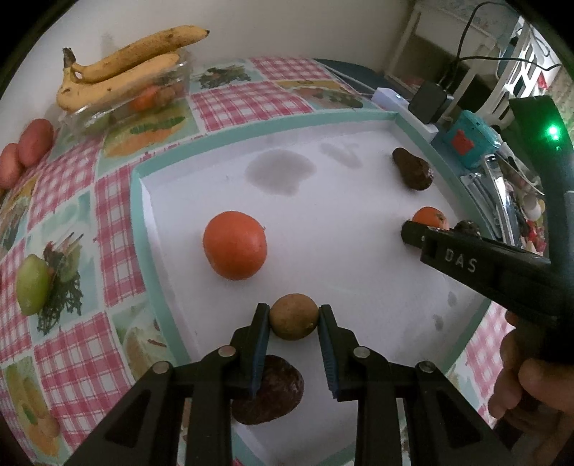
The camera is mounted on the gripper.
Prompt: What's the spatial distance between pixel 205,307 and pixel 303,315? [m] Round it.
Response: 0.06 metres

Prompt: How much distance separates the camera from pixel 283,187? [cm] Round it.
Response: 17 centimetres

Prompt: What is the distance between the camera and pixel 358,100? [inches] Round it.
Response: 10 inches

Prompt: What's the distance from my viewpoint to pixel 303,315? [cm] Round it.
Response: 11 centimetres

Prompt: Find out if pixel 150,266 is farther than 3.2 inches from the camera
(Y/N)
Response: Y

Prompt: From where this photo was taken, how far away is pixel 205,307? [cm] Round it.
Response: 13 centimetres

